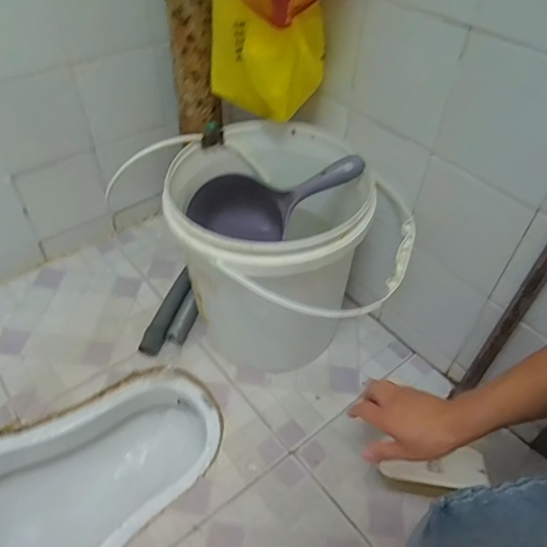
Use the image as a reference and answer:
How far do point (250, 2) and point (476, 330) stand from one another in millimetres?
550

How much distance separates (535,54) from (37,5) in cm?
67.3

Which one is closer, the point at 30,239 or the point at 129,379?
the point at 129,379

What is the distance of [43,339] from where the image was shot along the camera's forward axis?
2.664 feet

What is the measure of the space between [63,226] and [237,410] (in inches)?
19.64

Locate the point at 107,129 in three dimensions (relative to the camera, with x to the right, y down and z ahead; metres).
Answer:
(-0.307, -0.266, 0.869)

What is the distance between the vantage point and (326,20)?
2.132 ft

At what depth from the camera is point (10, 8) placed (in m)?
0.68

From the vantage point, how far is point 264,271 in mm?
573

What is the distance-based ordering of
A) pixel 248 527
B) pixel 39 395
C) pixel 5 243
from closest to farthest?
pixel 248 527, pixel 39 395, pixel 5 243

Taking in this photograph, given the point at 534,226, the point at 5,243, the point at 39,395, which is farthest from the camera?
the point at 5,243

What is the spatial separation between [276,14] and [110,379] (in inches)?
23.22

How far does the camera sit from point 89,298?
0.89m

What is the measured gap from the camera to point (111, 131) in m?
0.87

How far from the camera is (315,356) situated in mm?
797

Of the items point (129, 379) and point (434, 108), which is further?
point (129, 379)

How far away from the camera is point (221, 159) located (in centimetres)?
73.7

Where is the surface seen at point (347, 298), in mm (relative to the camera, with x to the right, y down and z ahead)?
(139, 47, 891)

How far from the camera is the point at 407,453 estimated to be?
0.51m

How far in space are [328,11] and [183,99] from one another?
10.96 inches

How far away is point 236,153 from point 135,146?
0.894ft

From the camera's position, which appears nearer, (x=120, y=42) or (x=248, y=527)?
(x=248, y=527)

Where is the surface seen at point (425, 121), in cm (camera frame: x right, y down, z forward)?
(19.6, -19.6, 61.3)
